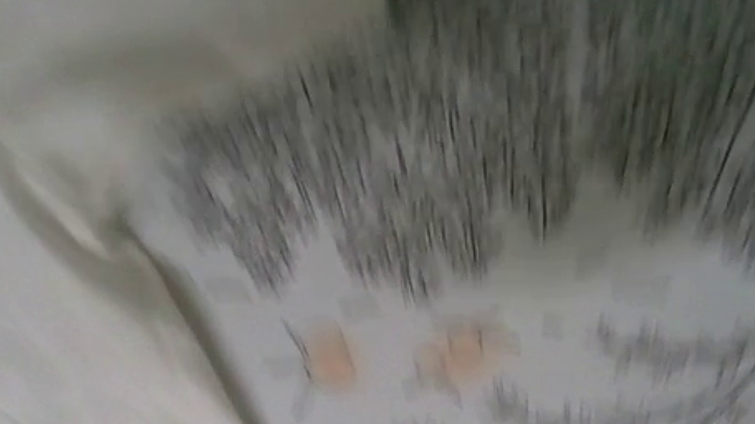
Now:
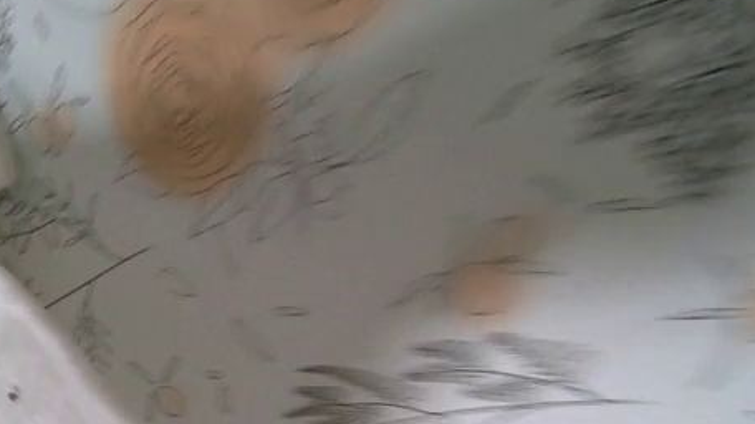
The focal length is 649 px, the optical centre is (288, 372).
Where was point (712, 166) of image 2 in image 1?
[271, 267]
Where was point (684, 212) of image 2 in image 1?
[261, 298]
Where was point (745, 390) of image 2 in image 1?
[320, 419]
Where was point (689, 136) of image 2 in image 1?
[254, 246]
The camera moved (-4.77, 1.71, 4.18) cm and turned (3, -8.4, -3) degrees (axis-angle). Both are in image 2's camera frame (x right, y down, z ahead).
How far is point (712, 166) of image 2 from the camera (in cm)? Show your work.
Same point in image 1: (271, 267)
Lens distortion: small
With the camera's turn undone = (271, 267) rotated by (-3, 8.4, 3) degrees = (371, 303)
Disparity in x = 371 - 712 = -341 px
Pixels from centre = 371 - 288 = 83 px
Depth = (focal length × move right - pixels from centre × move ahead) / disparity = (649 × (-4.77) - 83 × 4.18) / (-341) = (-3095.73 - 346.94) / (-341) = -3442.67 / (-341) = 10.1 cm
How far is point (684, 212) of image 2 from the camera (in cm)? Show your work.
Same point in image 1: (261, 298)
Lens distortion: small
With the camera's turn undone = (261, 298) rotated by (-3, 8.4, 3) degrees = (359, 333)
Disparity in x = 359 - 684 = -325 px
Pixels from centre = 359 - 288 = 71 px
Depth = (focal length × move right - pixels from centre × move ahead) / disparity = (649 × (-4.77) - 71 × 4.18) / (-325) = (-3095.73 - 296.78) / (-325) = -3392.51 / (-325) = 10.4 cm
